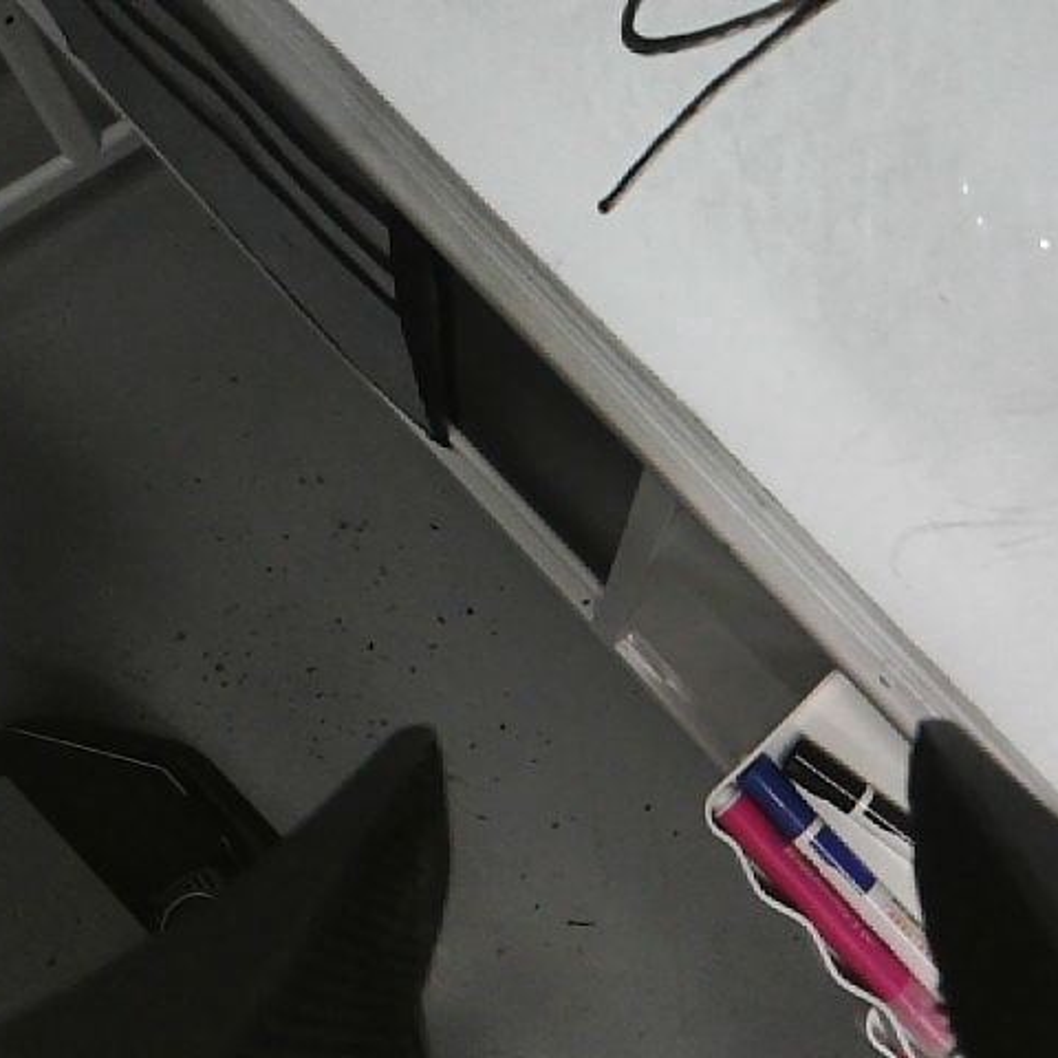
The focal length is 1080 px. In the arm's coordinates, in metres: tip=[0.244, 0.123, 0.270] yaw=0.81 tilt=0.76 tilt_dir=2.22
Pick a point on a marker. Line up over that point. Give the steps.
Marker: at (743, 821)
Where the gripper would land: (537, 942)
Gap right in the image: about 0.066 m
Gap up in the image: about 0.031 m
Image right, in the arm's axes = (cos(yaw), sin(yaw)) = (cos(0.81), sin(0.81)) = (0.689, 0.724)
Image up, in the arm's axes = (-sin(yaw), cos(yaw)) = (-0.724, 0.689)
Move = gap right * image right + gap up * image up = 0.066 * (0.689, 0.724) + 0.031 * (-0.724, 0.689) = (0.023, 0.069) m
Target = tip + move = (0.244, 0.123) + (0.023, 0.069) = (0.267, 0.192) m
Distance to move = sqrt(0.023^2 + 0.069^2) = 0.073 m
Already lined up (within 0.02 m)? 0.073 >= 0.02, so no
